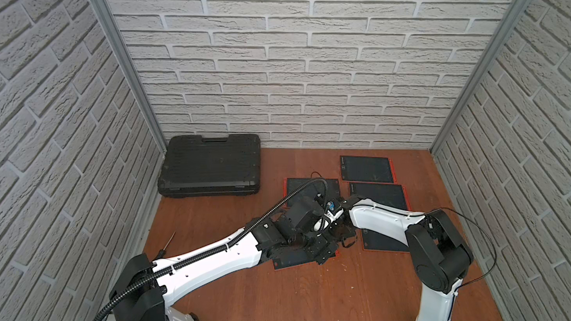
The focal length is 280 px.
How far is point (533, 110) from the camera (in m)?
0.768
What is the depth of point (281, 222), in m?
0.589
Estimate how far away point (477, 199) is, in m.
0.990
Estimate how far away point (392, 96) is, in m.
1.076
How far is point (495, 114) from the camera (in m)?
0.913
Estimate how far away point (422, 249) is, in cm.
50.2
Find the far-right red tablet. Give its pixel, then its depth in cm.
(367, 169), 116.1 cm
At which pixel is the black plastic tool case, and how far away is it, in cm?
(192, 165), 106.9 cm
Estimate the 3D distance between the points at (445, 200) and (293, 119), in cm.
66.1
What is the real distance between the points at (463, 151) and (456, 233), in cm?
68.1
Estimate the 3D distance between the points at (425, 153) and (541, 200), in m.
0.526
